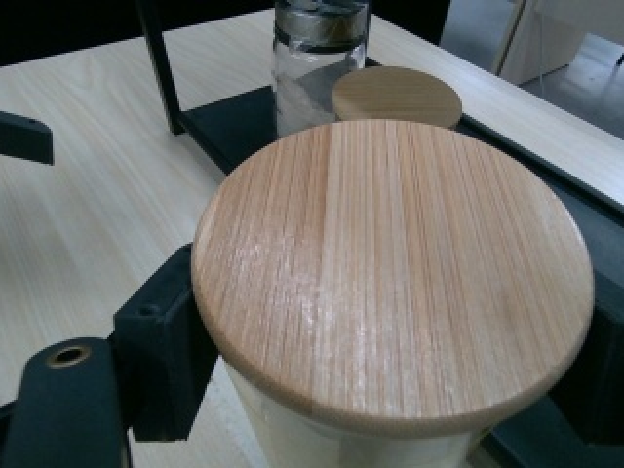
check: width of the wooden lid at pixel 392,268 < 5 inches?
Yes
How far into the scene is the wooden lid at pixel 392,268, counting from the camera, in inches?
Around 3 inches
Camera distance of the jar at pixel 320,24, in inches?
Around 10 inches
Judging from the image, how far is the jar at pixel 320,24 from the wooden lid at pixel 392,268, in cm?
Around 22 centimeters
